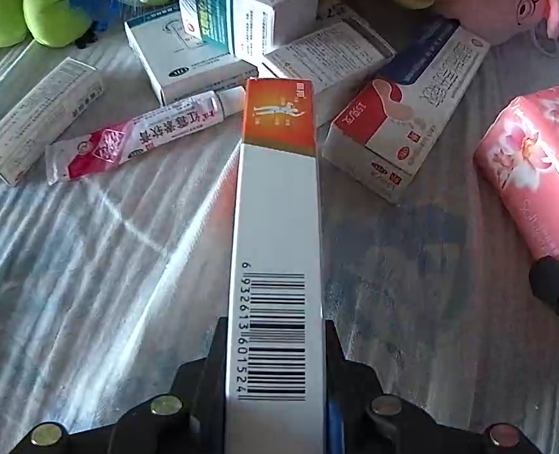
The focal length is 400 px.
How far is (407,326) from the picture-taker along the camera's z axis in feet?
0.454

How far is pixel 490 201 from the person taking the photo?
166 millimetres

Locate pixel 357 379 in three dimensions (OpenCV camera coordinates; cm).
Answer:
(1.9, 3.6, 8.7)

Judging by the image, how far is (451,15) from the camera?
0.200m

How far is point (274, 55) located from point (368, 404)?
135 millimetres

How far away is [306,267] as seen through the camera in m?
0.094

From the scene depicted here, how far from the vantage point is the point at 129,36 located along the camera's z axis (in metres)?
0.188

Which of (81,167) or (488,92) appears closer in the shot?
(81,167)

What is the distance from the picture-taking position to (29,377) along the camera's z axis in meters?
0.118

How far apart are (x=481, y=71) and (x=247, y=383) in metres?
0.227

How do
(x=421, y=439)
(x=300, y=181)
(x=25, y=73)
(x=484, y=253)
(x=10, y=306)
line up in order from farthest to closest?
1. (x=25, y=73)
2. (x=484, y=253)
3. (x=10, y=306)
4. (x=300, y=181)
5. (x=421, y=439)

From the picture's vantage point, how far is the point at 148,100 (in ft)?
0.592

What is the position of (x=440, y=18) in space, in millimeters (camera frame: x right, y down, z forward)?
(98, -127, 201)

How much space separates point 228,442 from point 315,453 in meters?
0.019

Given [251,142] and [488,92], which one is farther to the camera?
[488,92]

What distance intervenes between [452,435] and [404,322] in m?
0.071

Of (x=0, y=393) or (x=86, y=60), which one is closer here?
(x=0, y=393)

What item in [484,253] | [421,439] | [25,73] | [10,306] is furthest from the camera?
[25,73]

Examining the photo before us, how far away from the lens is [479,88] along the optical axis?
201 millimetres

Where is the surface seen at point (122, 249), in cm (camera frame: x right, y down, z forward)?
(-6.1, 0.9, 14.5)

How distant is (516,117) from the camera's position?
5.55 inches

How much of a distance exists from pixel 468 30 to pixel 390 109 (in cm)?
10.7

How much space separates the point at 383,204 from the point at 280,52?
0.253 ft
